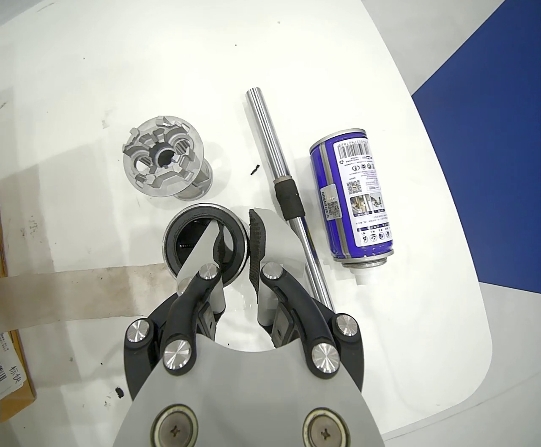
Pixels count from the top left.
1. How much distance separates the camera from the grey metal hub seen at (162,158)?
14.7cm
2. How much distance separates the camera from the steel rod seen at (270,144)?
17.3cm
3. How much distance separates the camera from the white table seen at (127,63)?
20.4cm
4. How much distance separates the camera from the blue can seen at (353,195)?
13.6cm
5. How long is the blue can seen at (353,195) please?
9.6cm
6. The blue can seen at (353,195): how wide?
4.3cm
